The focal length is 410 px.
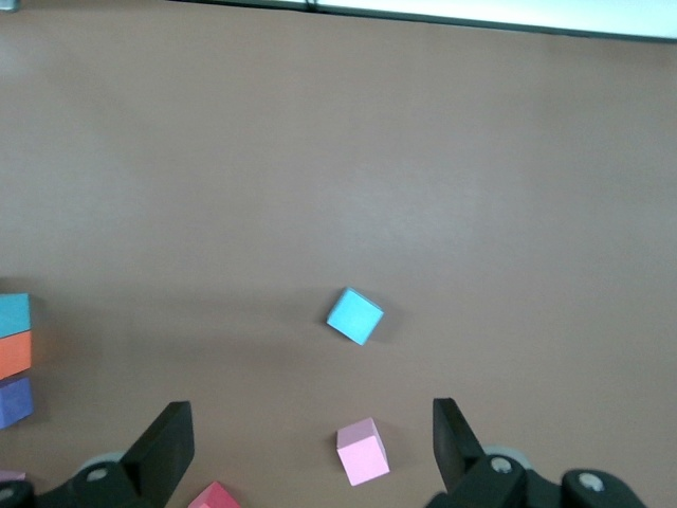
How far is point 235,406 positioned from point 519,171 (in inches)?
23.27

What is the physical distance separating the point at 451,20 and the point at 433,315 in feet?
1.54

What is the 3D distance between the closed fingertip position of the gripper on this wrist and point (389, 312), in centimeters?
49.9

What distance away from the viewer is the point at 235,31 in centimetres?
64.3

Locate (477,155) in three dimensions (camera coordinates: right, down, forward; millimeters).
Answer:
(218, -161, 651)

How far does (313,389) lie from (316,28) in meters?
0.58

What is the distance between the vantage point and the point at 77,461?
2.135 feet

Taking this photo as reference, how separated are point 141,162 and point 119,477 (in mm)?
636

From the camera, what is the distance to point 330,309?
653 millimetres

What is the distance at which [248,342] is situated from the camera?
0.65 meters

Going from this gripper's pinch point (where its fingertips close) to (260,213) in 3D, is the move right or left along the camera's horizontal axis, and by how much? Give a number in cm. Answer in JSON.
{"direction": "left", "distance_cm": 11.6}

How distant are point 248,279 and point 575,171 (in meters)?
0.55

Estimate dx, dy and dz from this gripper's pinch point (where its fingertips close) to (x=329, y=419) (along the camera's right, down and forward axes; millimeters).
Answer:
(-8, 204, 493)

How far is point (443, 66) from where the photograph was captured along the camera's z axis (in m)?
0.65

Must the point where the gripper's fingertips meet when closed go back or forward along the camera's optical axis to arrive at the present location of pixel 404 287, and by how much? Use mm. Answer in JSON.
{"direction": "forward", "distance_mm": 490}

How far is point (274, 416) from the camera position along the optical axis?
655mm

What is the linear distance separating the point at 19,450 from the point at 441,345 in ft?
2.28

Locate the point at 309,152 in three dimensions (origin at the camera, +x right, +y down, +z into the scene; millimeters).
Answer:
(-50, -162, 648)

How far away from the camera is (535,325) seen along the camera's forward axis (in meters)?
0.66

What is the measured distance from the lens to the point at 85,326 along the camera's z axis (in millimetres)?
648

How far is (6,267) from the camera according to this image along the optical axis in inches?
25.37

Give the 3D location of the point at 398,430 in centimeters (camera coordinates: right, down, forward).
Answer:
(9.2, 28.2, 65.8)
